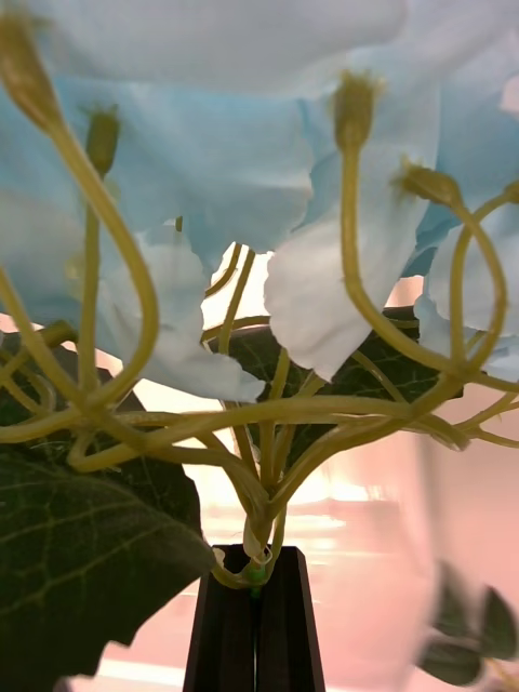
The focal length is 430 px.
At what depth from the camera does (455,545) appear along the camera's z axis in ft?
1.073

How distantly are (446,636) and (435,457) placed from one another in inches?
5.95

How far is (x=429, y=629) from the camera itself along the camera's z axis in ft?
1.128

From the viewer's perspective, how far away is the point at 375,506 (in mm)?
340

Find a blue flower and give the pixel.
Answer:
[261, 217]

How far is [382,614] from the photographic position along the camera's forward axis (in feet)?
1.166

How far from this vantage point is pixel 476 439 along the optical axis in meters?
0.311

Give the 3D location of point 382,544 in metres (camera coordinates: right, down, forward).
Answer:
(0.102, 0.162, 0.344)

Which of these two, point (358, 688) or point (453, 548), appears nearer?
point (453, 548)

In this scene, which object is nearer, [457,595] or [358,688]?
[457,595]

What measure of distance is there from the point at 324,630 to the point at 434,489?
0.171 meters

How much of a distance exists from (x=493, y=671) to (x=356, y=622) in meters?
0.108

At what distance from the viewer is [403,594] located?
0.346 meters

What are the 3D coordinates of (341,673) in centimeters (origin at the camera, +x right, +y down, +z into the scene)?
(7.5, 29.4, 37.7)

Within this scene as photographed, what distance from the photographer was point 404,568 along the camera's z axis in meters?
0.342

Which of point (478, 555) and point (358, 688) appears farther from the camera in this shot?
point (358, 688)

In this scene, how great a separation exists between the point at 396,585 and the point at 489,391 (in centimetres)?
17.9

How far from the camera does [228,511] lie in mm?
375
